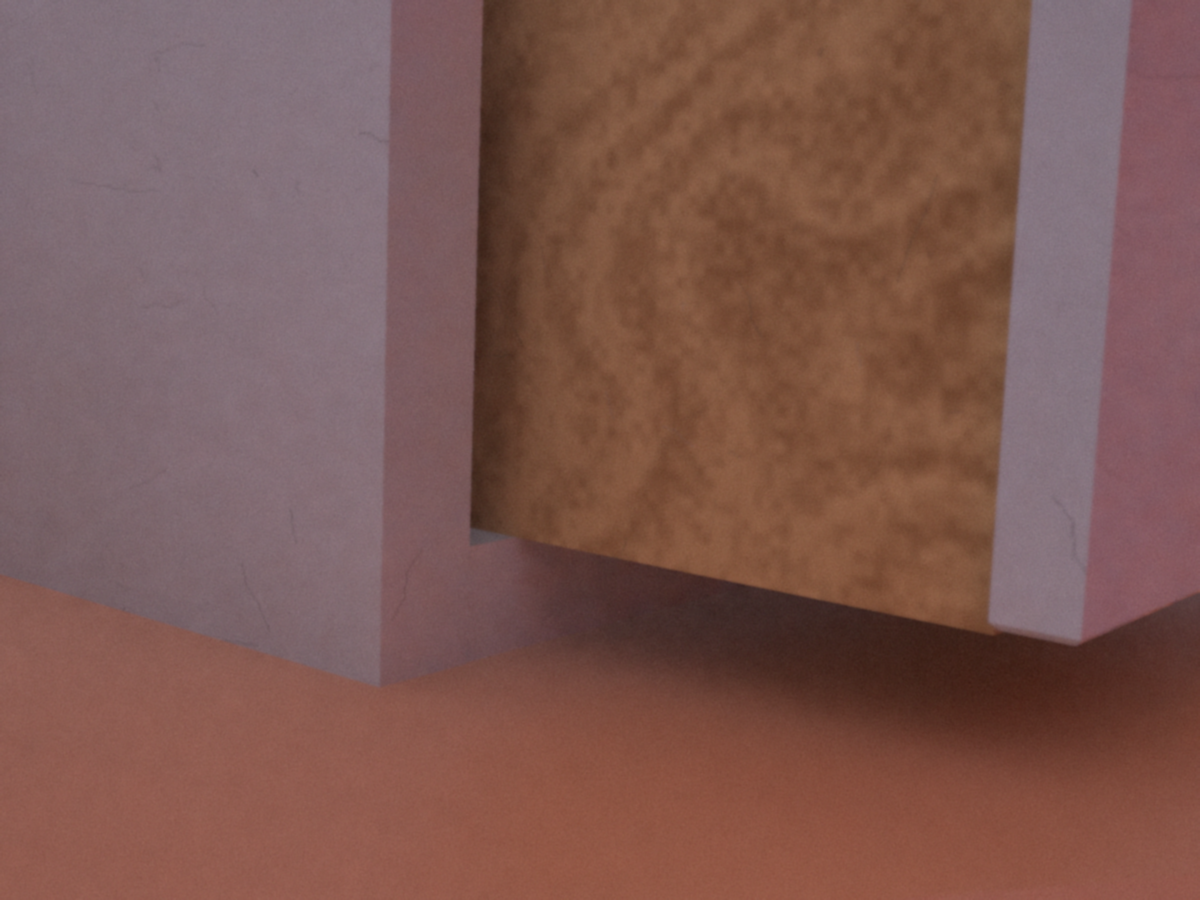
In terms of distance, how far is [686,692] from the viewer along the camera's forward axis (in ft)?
0.800

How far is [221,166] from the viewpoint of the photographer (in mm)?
252

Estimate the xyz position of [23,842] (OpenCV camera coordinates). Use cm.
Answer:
(-6.1, 4.2, 18.0)

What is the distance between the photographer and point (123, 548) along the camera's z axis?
27.7 centimetres

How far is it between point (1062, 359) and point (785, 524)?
0.046 m

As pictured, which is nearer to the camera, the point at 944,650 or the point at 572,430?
the point at 572,430

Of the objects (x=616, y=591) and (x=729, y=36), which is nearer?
(x=729, y=36)

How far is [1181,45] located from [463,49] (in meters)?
0.096

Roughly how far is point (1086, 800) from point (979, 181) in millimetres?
76

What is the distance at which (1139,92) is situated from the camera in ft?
0.642

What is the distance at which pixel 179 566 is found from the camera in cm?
26.8

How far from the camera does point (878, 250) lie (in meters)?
0.216

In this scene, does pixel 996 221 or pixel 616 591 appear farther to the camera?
pixel 616 591

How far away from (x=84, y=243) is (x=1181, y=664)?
0.617 feet

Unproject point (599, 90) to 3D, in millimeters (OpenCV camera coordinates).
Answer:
(0, -51, 242)

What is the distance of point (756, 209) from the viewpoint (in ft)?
0.746

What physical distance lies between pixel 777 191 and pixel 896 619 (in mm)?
96

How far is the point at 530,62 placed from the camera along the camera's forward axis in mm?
250

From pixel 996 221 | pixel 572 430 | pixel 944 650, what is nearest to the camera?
pixel 996 221

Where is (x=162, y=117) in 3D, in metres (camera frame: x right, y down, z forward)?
(-0.067, -0.051, 0.260)

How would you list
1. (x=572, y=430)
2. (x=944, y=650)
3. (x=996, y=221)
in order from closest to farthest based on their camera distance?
1. (x=996, y=221)
2. (x=572, y=430)
3. (x=944, y=650)

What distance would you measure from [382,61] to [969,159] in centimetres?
7.9

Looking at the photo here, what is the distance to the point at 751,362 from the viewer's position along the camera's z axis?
230 millimetres
